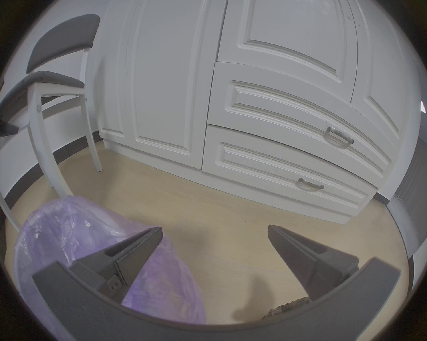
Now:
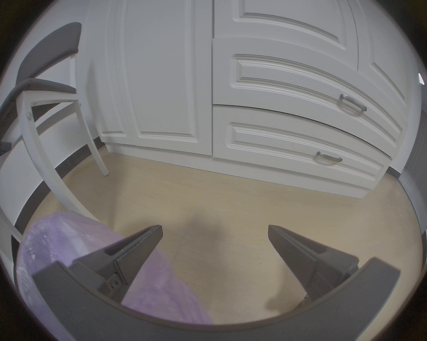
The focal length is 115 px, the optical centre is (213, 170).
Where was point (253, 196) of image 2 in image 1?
[234, 212]
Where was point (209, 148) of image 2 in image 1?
[199, 162]
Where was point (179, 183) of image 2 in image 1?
[167, 190]
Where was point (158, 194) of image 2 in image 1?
[146, 198]
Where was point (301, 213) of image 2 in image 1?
hidden
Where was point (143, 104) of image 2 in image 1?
[145, 111]
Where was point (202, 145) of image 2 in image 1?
[193, 159]
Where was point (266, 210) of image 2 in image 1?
[244, 227]
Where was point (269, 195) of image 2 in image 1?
[250, 213]
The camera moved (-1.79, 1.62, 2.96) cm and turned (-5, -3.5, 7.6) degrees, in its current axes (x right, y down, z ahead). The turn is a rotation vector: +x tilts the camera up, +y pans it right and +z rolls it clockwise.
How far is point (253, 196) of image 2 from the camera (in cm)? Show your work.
In image 1: (234, 212)
Lens distortion: small
With the camera's turn undone = (234, 212) rotated by (5, 3.5, -7.6) degrees = (245, 198)
Shift in x = 245 - 253 = -8 px, too small to triangulate
Depth ~ 38.1 cm
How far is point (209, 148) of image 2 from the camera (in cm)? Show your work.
In image 1: (199, 162)
Lens distortion: small
With the camera's turn undone = (199, 162) rotated by (5, 3.5, -7.6) degrees = (204, 153)
Shift in x = 204 - 209 = -5 px, too small to triangulate
Depth ~ 40.3 cm
